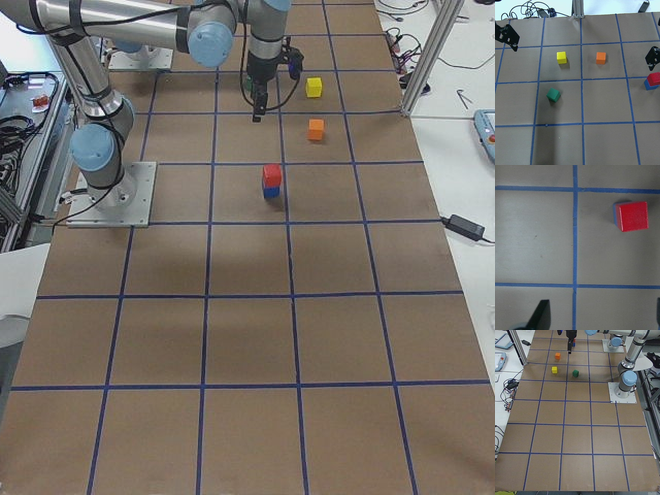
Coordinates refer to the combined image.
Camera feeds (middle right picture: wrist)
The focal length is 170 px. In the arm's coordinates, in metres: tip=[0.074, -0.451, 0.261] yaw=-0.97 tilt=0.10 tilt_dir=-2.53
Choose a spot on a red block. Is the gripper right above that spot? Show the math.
Red block: at (632, 216)
Spot straight below the gripper: (594, 242)
Offset right in the picture ≈ 0.068 m
Offset up in the picture ≈ 0.069 m
Picture right, in the arm's axes = (cos(yaw), sin(yaw)) = (cos(-0.97), sin(-0.97)) = (0.565, -0.825)
Picture up, in the arm's axes = (-sin(yaw), cos(yaw)) = (0.825, 0.565)
Move = offset right · picture right + offset up · picture up = 0.068 · (0.565, -0.825) + 0.069 · (0.825, 0.565) = (0.095, -0.017) m
Goal = tip + move = (0.074, -0.451) + (0.095, -0.017) = (0.169, -0.468) m
Length of the move = √(0.095² + (-0.017)²) = 0.097 m
Lined up (within 0.02 m)? 0.097 ≥ 0.02, so no
